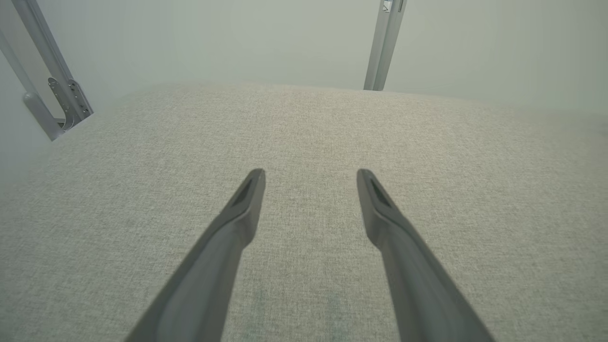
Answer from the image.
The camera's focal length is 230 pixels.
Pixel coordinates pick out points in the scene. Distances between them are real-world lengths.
The distance of the spot at pixel [54, 200] from the spot at pixel [325, 273] is about 9.8 inches.
Looking through the camera, the spot at pixel [517, 186] is about 9.0 inches away.
The distance from the camera to the spot at pixel [450, 127] is 12.4 inches.
From the lens, the spot at pixel [325, 273] is about 6.4 inches away.
Of the spot at pixel [441, 94] and the spot at pixel [54, 200], the one nearer the lens is the spot at pixel [54, 200].
Taking depth into account, the spot at pixel [517, 186] and the spot at pixel [164, 246] are 13.0 inches apart.
The camera is separated from the spot at pixel [164, 246] by 6.7 inches.
Relative to the camera, the spot at pixel [215, 52] sits at a depth of 27.1 inches.
